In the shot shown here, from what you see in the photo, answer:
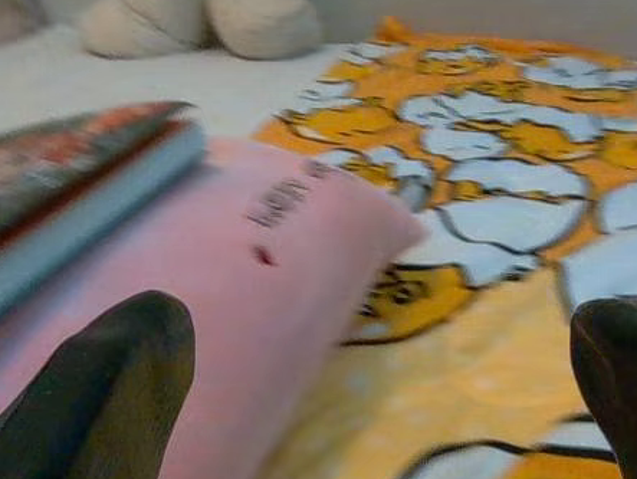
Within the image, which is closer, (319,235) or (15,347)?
(15,347)

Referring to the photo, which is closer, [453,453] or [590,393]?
[590,393]

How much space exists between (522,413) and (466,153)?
37.4 cm

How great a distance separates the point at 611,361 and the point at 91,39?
1194 millimetres

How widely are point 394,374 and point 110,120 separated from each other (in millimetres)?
197

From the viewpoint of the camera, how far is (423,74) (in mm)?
899

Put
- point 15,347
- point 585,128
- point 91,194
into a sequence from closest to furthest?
point 15,347 < point 91,194 < point 585,128

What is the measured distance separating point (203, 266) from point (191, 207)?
34 mm

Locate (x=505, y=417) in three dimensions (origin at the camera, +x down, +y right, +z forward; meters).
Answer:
(0.092, 0.096, 0.292)

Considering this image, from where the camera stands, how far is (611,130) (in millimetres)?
672

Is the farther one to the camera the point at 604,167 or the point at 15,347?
the point at 604,167

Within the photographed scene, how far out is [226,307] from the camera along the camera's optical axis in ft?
0.72

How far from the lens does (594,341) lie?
93 millimetres

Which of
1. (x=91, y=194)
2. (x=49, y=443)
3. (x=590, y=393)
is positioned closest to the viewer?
(x=49, y=443)

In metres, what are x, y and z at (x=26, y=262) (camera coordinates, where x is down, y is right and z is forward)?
(0.007, -0.091, 0.184)

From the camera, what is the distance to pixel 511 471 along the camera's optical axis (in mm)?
258

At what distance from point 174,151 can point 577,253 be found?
0.996ft

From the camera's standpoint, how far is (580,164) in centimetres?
58.1

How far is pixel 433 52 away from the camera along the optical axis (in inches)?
39.26

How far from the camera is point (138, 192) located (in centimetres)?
23.5

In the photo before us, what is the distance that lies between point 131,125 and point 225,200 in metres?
0.05

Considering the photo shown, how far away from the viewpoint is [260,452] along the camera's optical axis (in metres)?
0.21

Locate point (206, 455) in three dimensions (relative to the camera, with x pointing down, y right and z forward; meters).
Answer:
(0.069, -0.036, 0.185)
